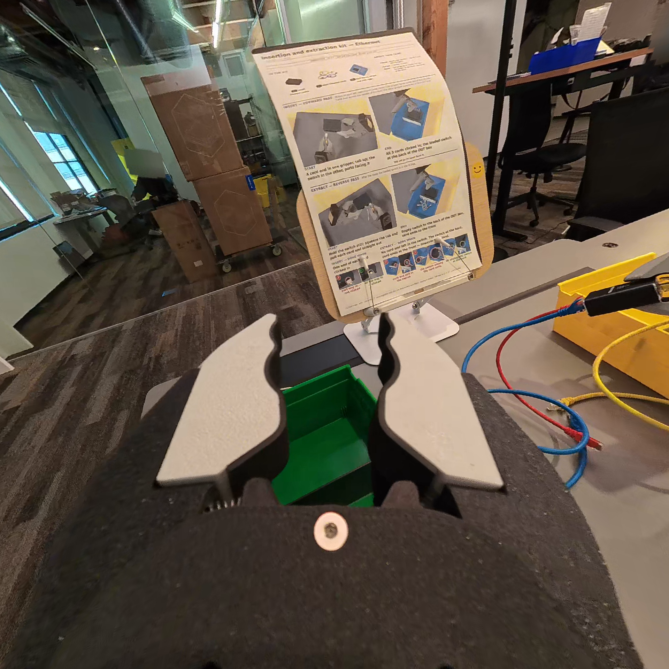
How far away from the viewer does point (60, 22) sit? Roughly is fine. 13 ft
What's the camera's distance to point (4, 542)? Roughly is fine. 4 ft
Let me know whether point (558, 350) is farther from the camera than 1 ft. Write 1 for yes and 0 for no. 1
